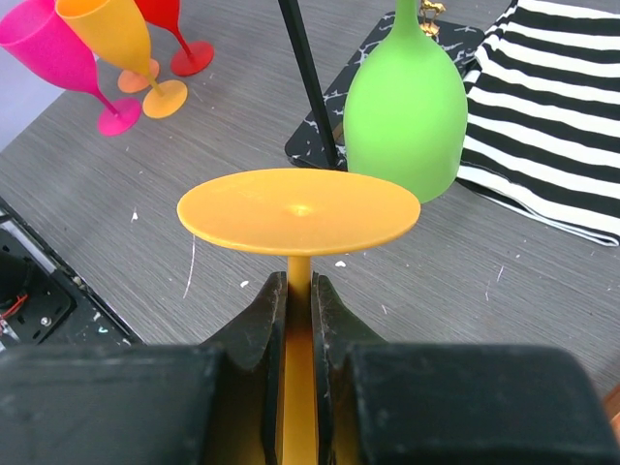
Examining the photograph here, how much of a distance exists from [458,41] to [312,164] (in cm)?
24.2

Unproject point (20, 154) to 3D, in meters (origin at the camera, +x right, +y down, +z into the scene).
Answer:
(-0.455, -0.132, 0.603)

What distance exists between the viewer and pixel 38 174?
0.57 meters

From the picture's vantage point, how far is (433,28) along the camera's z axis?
0.48 m

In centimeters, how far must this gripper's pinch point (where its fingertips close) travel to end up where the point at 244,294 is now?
27.2

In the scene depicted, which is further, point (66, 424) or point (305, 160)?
point (305, 160)

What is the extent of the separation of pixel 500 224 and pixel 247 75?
1.309 feet

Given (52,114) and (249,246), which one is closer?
(249,246)

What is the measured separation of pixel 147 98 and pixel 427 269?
0.48 m

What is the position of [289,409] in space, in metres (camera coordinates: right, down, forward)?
(-0.005, 0.055, 0.120)

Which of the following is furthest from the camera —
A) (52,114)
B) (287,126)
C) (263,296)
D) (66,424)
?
(52,114)

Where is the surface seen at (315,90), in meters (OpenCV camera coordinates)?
(0.009, -0.128, 0.333)

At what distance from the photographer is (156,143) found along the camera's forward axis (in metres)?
0.54

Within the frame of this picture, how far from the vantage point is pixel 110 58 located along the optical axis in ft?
1.53

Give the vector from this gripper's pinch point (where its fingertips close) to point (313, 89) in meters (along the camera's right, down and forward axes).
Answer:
(0.010, -0.146, 0.182)

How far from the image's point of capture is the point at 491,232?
37.6 cm

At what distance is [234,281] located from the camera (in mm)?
419

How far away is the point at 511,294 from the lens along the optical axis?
34.8cm

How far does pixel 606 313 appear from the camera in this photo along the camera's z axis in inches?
12.74

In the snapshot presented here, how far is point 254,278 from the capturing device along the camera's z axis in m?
0.42

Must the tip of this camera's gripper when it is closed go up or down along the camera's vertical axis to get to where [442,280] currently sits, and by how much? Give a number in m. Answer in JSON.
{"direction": "down", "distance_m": 0.024}

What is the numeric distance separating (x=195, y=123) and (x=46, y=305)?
0.30 m

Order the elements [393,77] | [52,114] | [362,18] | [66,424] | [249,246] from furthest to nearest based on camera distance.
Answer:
[52,114] > [362,18] > [393,77] > [249,246] > [66,424]

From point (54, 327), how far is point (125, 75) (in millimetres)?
416

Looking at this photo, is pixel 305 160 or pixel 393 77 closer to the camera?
pixel 393 77

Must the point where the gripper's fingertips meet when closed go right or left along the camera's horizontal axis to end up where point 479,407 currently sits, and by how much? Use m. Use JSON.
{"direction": "right", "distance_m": 0.017}

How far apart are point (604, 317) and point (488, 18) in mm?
393
